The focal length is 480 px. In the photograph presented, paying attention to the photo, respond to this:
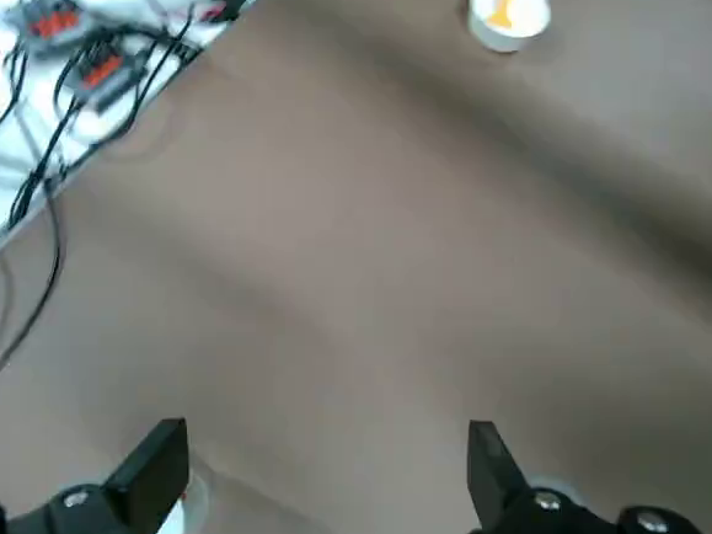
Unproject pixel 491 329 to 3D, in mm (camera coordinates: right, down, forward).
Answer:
(167, 77, 588)

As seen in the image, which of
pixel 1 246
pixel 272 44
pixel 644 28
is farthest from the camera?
pixel 644 28

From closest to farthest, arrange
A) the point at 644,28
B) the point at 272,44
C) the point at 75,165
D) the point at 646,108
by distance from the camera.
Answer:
the point at 75,165 < the point at 272,44 < the point at 646,108 < the point at 644,28

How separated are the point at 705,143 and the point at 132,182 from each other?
0.85m

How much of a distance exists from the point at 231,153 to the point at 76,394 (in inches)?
13.23

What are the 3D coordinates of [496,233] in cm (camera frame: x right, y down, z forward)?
(18.7, -4.5, 63.7)

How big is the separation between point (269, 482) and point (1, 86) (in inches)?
23.26

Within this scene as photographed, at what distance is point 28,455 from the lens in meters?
0.47

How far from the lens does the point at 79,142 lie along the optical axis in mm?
592

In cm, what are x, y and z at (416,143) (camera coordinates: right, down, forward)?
(8.4, -17.3, 67.0)

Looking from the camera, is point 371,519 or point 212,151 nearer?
point 371,519

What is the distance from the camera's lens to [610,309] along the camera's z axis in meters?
0.62

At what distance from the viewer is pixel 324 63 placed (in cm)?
69.7

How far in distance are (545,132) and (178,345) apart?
1.925ft

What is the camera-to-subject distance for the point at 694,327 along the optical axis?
2.058ft

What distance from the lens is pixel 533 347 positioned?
58.7 centimetres

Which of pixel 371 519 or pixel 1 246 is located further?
pixel 1 246

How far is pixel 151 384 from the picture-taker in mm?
510

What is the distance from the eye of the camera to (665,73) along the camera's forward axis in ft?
2.59

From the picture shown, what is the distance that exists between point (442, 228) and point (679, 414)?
0.37 meters

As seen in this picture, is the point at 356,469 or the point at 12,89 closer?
the point at 356,469

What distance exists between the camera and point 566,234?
65.1 centimetres

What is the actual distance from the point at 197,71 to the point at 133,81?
86mm
